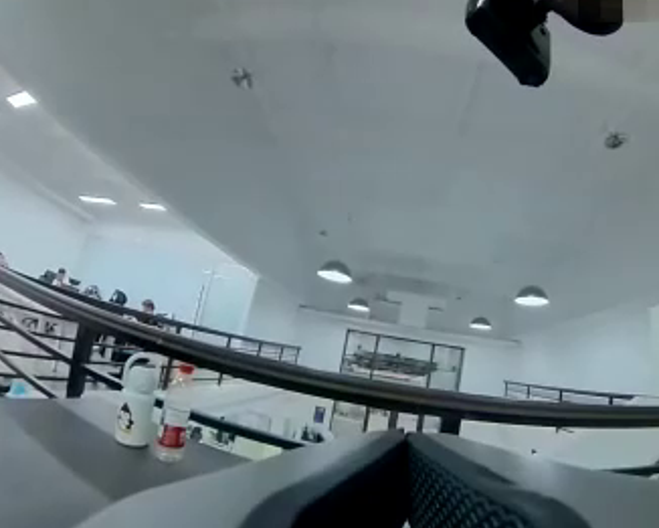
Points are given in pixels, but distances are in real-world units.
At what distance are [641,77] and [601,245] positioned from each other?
120.37 inches

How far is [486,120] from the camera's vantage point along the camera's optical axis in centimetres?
271.3

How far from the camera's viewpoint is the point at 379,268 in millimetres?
6991

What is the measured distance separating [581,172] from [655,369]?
288.6cm

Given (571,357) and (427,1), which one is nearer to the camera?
(427,1)

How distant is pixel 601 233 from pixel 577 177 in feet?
5.021

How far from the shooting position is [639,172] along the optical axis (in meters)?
2.312

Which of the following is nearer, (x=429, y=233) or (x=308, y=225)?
(x=429, y=233)

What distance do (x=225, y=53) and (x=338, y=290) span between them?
5.423 metres

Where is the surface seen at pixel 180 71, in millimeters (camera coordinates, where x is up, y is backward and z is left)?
(1867, -2786, 1546)

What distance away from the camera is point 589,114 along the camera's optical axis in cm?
208.8

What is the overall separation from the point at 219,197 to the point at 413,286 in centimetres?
480.6

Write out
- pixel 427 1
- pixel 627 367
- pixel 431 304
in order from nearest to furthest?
pixel 427 1 → pixel 627 367 → pixel 431 304

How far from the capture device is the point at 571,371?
173.58 inches

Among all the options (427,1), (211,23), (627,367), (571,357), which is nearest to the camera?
(427,1)

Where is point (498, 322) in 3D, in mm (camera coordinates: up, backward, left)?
(-1417, -6455, -3977)

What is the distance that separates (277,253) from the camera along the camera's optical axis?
5.745 m

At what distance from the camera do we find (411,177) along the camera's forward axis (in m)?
3.977

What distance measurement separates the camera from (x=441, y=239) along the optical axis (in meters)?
5.239

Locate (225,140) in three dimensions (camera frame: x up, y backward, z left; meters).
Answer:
(1.510, -3.756, 1.326)

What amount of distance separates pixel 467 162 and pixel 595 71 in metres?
1.778

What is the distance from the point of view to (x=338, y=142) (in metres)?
3.796

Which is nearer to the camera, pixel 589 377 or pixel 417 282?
pixel 589 377
